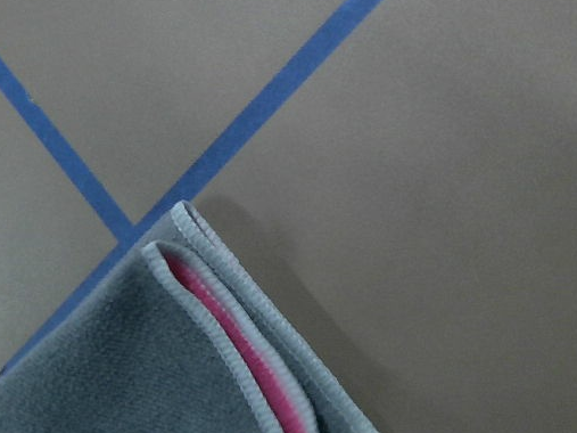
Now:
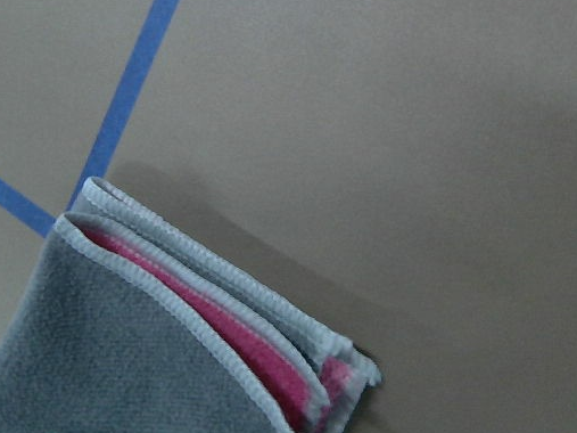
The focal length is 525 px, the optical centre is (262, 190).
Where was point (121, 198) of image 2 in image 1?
[204, 231]
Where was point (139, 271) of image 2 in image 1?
[207, 316]
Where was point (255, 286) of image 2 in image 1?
[315, 361]
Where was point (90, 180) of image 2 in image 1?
[181, 205]
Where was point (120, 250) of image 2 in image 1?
[193, 285]
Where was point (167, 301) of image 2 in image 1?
[226, 351]
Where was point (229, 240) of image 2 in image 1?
[297, 304]
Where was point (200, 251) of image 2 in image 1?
[272, 310]
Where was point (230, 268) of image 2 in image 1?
[295, 336]
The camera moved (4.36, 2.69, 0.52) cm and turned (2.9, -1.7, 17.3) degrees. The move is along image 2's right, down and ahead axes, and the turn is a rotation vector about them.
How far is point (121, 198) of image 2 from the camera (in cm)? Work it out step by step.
Same point in image 1: (204, 231)
Lens distortion: small
With the camera's turn undone = (204, 231) rotated by (-2.9, 1.7, -17.3) degrees = (238, 270)
Parallax in x = 238 - 121 = 117 px
Pixels from centre = 238 - 262 = -24 px
Depth = (focal length * move right - pixels from centre * move ahead) / parallax = (525 * 4.36 - (-24) * 0.52) / 117 = (2289 - (-12.48)) / 117 = 2301.48 / 117 = 19.7 cm
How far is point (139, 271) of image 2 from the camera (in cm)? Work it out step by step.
Same point in image 1: (207, 316)
Lens distortion: small
With the camera's turn undone = (207, 316) rotated by (-2.9, 1.7, -17.3) degrees = (266, 352)
Parallax in x = 266 - 139 = 127 px
Pixels from centre = 266 - 262 = 4 px
Depth = (focal length * move right - pixels from centre * move ahead) / parallax = (525 * 4.36 - 4 * 0.52) / 127 = (2289 - 2.08) / 127 = 2286.92 / 127 = 18.0 cm
